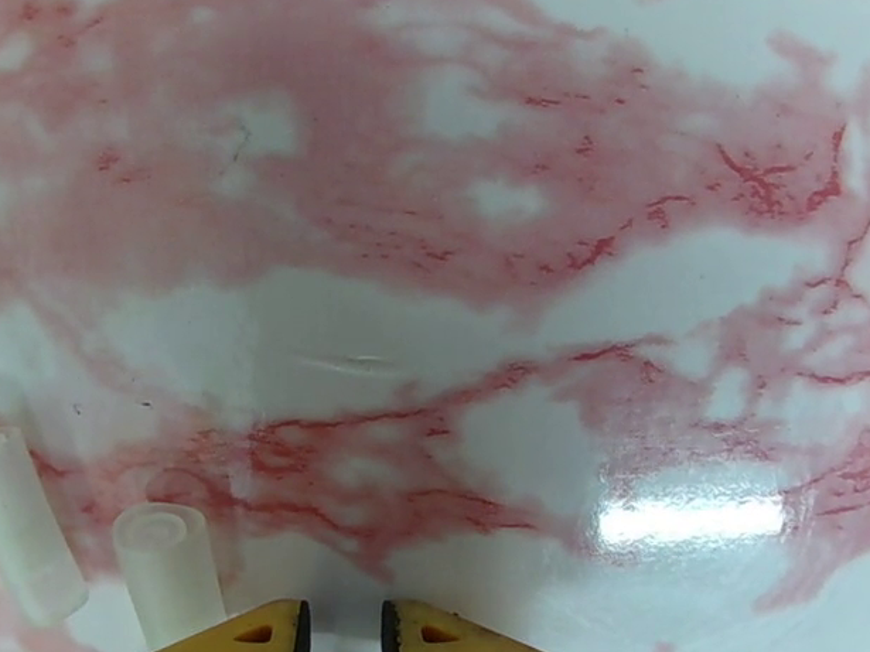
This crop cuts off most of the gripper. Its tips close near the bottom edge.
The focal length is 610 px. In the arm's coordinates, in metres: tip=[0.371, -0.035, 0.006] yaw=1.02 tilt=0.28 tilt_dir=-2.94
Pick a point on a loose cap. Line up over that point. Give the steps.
Loose cap: at (19, 522)
Where the gripper would land: (364, 619)
Gap right in the picture: about -0.061 m
Gap up in the picture: about 0.013 m
Picture right, in the arm's axes = (cos(yaw), sin(yaw)) = (cos(1.02), sin(1.02)) = (0.523, 0.852)
Picture up, in the arm's axes = (-sin(yaw), cos(yaw)) = (-0.852, 0.523)
Move = gap right * picture right + gap up * picture up = -0.061 * (0.523, 0.852) + 0.013 * (-0.852, 0.523) = (-0.043, -0.045) m
New position = tip + move = (0.371, -0.035) + (-0.043, -0.045) = (0.328, -0.080) m
Distance to move = sqrt((-0.043)^2 + (-0.045)^2) = 0.062 m
Lined up before moving (within 0.02 m)? 0.062 >= 0.02, so no
